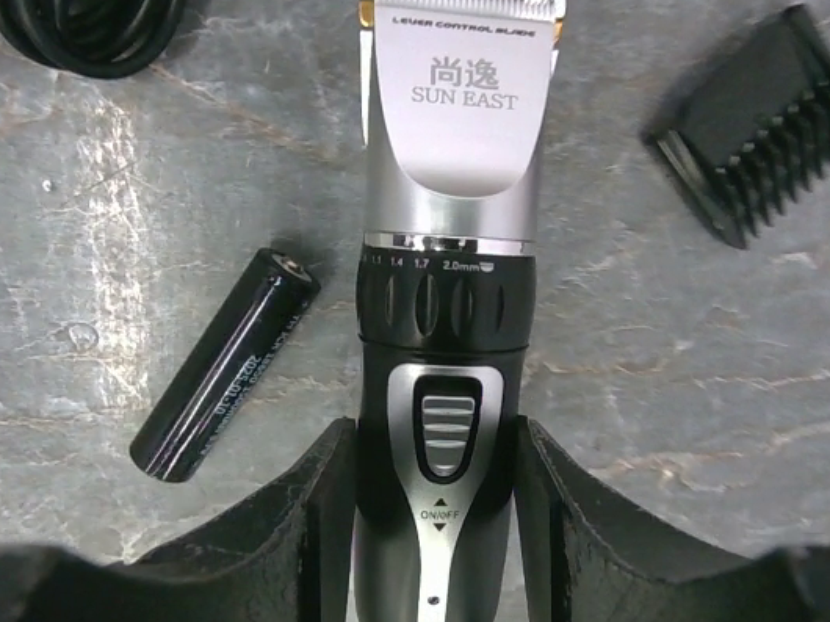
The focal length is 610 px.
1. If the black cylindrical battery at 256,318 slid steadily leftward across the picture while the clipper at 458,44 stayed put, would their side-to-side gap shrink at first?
no
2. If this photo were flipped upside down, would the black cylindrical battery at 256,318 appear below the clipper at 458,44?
no
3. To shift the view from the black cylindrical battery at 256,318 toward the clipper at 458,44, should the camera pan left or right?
right
